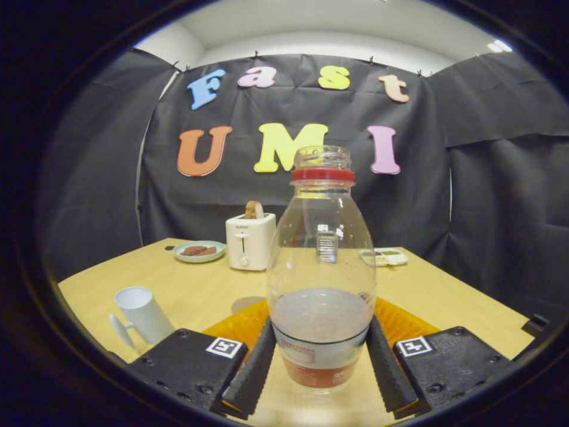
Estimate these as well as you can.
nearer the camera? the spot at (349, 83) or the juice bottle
juice bottle
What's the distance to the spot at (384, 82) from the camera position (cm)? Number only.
80.5
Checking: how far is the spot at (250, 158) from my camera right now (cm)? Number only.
88.2
